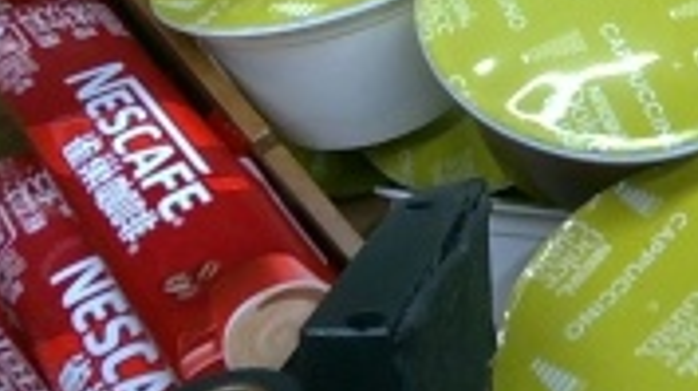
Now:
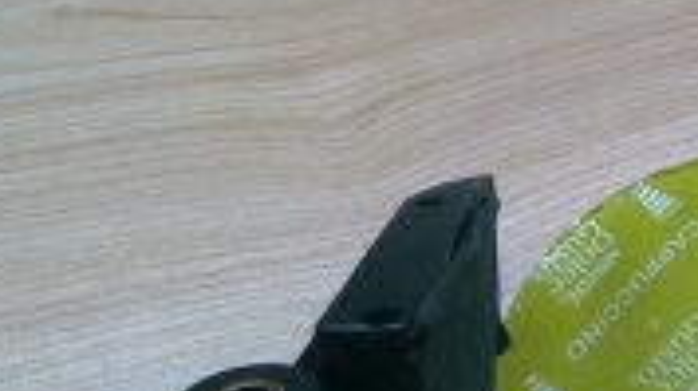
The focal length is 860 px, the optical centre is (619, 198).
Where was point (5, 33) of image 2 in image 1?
out of view
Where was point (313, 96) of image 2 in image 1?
out of view
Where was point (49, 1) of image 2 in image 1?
out of view
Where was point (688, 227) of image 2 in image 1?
moved
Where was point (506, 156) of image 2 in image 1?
out of view
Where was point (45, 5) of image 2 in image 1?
out of view
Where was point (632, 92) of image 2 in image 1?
out of view
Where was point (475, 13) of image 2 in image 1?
out of view
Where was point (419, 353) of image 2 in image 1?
on the gripper
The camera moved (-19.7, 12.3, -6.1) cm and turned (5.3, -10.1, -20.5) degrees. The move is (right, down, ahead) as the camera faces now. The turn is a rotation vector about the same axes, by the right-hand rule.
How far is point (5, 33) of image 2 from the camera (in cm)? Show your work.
Same point in image 1: out of view, so can't triangulate
Depth ≈ 17.8 cm
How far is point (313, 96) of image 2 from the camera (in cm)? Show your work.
Same point in image 1: out of view, so can't triangulate
Depth ≈ 17.6 cm
